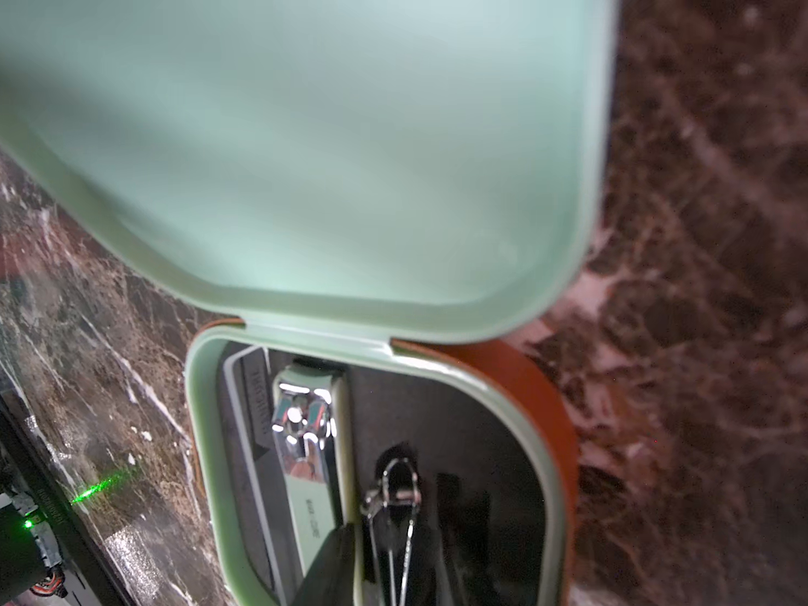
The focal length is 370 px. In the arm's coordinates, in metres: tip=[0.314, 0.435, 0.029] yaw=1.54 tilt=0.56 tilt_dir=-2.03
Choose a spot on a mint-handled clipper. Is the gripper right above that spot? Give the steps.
Mint-handled clipper: pixel (309, 471)
Where the gripper would land: (393, 546)
Gap right in the picture ≈ -0.018 m
Gap up in the picture ≈ 0.019 m
Picture right, in the arm's axes = (cos(yaw), sin(yaw)) = (cos(1.54), sin(1.54)) = (0.031, 1.000)
Picture up, in the arm's axes = (-sin(yaw), cos(yaw)) = (-1.000, 0.031)
Move = gap right × picture right + gap up × picture up = -0.018 × (0.031, 1.000) + 0.019 × (-1.000, 0.031) = (-0.020, -0.017) m
Goal = tip + move = (0.314, 0.435) + (-0.020, -0.017) = (0.294, 0.418) m
Distance to move = √((-0.020)² + (-0.017)²) = 0.026 m
Lined up (within 0.02 m)? 0.026 ≥ 0.02, so no
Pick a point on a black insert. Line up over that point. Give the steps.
Black insert: pixel (437, 408)
Where the gripper would land: (393, 546)
Gap right in the picture ≈ 0.011 m
Gap up in the picture ≈ 0.038 m
Picture right, in the arm's axes = (cos(yaw), sin(yaw)) = (cos(1.54), sin(1.54)) = (0.031, 1.000)
Picture up, in the arm's axes = (-sin(yaw), cos(yaw)) = (-1.000, 0.031)
Move = gap right × picture right + gap up × picture up = 0.011 × (0.031, 1.000) + 0.038 × (-1.000, 0.031) = (-0.038, 0.012) m
Goal = tip + move = (0.314, 0.435) + (-0.038, 0.012) = (0.276, 0.447) m
Distance to move = √((-0.038)² + 0.012²) = 0.040 m
Lined up before moving (within 0.02 m)? 0.040 ≥ 0.02, so no
